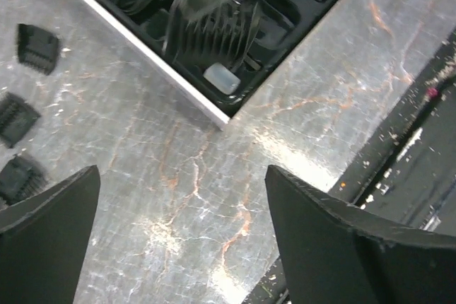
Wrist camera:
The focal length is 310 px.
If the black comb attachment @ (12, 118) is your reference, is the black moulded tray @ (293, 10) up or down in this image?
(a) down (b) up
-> (b) up
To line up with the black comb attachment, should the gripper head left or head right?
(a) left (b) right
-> (a) left
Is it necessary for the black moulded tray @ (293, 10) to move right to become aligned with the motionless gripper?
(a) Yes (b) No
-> (b) No
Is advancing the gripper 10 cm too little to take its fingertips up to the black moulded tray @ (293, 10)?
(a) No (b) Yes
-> (b) Yes
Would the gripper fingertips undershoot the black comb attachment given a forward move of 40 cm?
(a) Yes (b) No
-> (b) No
